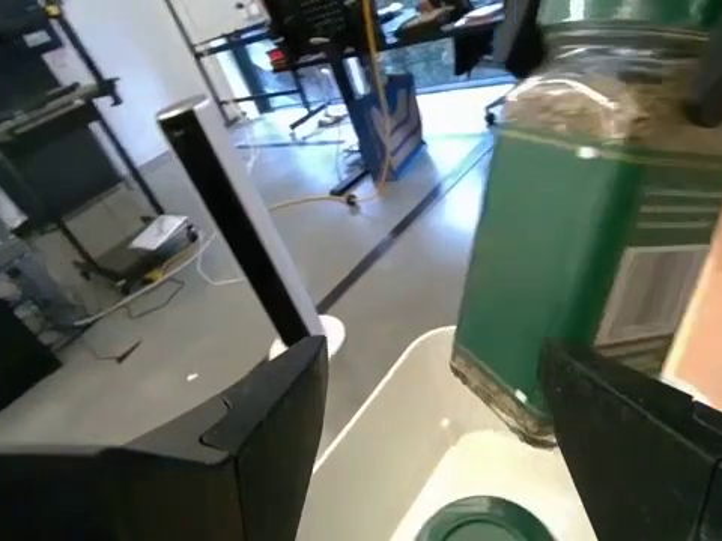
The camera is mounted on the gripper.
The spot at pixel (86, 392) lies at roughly 2.09 meters from the camera.
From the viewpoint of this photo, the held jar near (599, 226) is 0.10 meters away.
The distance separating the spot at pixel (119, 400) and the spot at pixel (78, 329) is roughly 0.80 meters.
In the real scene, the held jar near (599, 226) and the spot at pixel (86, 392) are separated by 2.39 meters, point to point.
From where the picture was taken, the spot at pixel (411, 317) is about 1.79 meters away.
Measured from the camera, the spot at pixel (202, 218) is 3.25 meters away.
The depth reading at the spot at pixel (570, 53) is 0.10 meters.
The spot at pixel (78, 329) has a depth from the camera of 2.54 meters.
